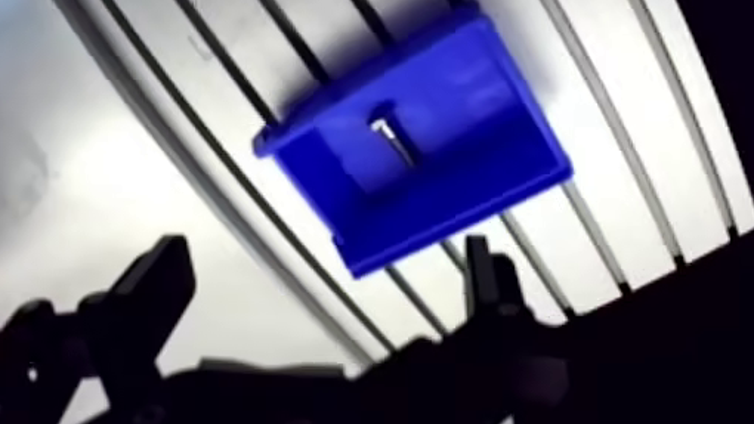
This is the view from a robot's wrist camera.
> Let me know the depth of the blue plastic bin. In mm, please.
Approx. 373 mm
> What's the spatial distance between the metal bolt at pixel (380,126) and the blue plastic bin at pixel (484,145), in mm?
Approx. 69 mm
